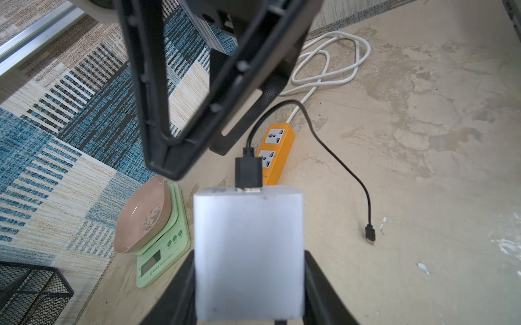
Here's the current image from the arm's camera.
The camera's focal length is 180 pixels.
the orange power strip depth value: 335 mm.
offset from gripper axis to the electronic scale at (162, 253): Left 178 mm; down 237 mm.
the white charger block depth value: 68 mm.
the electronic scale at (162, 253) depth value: 364 mm.
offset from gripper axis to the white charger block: Left 2 mm; up 27 mm.
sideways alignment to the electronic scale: Left 178 mm.
